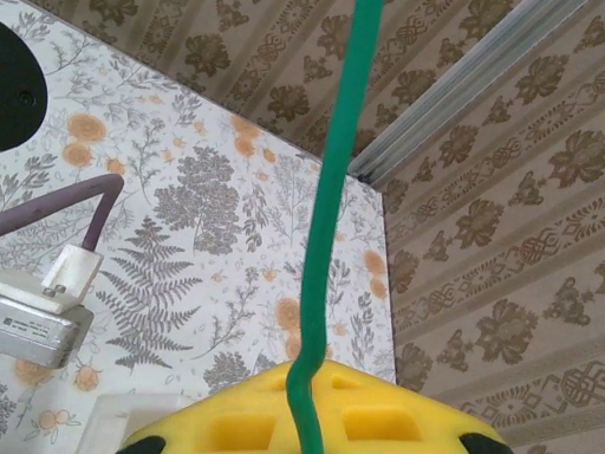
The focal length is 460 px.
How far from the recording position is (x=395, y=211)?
71.4cm

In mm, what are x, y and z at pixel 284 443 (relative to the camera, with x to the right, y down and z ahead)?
(-2, 29, 63)

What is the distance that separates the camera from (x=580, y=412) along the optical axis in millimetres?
379

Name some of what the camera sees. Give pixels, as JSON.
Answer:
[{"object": "thin green cable", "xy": [331, 220]}]

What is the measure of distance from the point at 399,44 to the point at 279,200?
276 millimetres

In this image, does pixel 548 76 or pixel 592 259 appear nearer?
pixel 592 259

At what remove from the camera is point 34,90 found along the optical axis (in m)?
0.20

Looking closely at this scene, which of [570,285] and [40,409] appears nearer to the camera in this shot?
[40,409]

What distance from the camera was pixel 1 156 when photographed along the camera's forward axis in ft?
1.40

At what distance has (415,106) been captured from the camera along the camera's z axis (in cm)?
70.1

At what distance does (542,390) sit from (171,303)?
351mm

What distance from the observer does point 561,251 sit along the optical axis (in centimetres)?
44.8

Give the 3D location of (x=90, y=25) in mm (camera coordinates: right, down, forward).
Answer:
(-298, -283, 634)

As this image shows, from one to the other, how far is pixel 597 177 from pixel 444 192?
21.0 centimetres

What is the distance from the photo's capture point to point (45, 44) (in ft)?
1.72

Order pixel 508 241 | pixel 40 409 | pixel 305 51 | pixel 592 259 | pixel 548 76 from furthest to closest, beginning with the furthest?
1. pixel 305 51
2. pixel 548 76
3. pixel 508 241
4. pixel 592 259
5. pixel 40 409

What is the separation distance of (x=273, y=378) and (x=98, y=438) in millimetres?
338

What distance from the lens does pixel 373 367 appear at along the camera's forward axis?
22.03 inches
